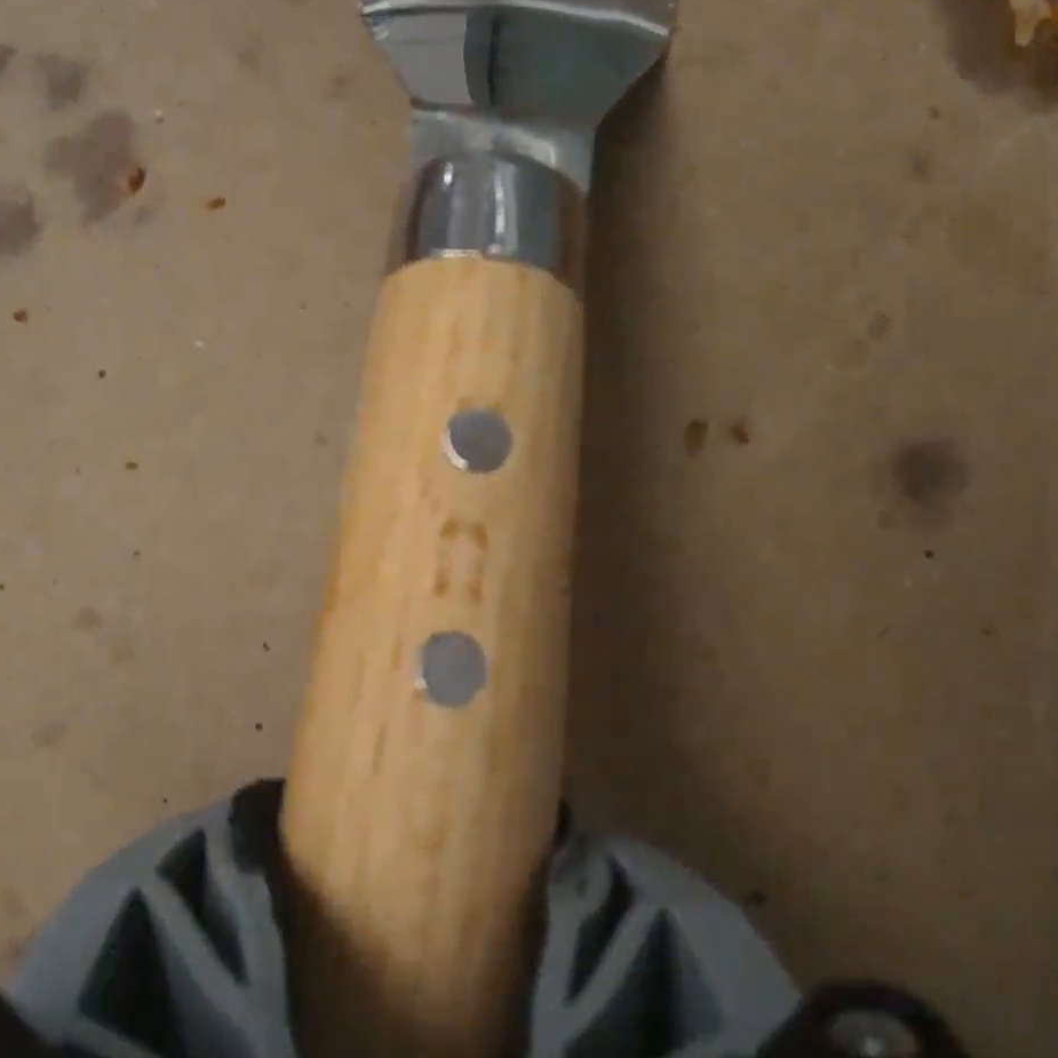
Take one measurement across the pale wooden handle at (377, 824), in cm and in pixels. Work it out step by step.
True span ≈ 2.5 cm
Edge pixels: (283, 812), (548, 846)
Span in the image = sqrt((548 - 283)^2 + (846 - 812)^2) = 267 px
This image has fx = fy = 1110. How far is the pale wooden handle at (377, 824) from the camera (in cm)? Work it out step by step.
Distance from the camera = focal length * true span / span in the image = 1110 * 2.5 / 267 = 10.4 cm
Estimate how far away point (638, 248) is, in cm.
14.5
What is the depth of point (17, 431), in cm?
15.2
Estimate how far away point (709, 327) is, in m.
0.143
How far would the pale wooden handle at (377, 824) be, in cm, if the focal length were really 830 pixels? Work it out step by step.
Distance from the camera = focal length * true span / span in the image = 830 * 2.5 / 267 = 7.8 cm
